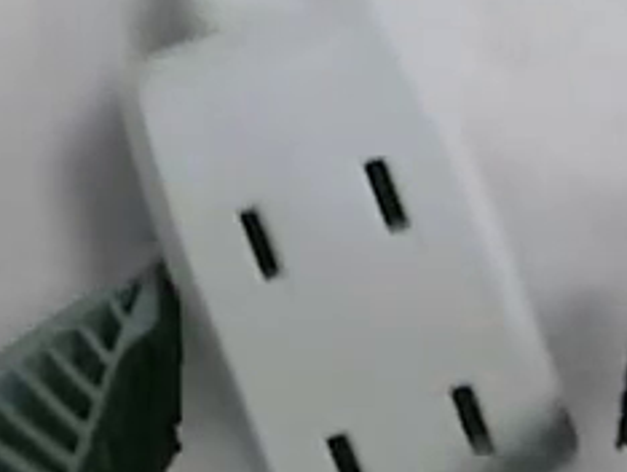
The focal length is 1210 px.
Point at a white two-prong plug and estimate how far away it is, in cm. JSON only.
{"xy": [333, 242], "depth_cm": 11.2}
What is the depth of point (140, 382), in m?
0.112
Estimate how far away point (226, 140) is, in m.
0.113
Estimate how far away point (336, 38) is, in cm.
11.4
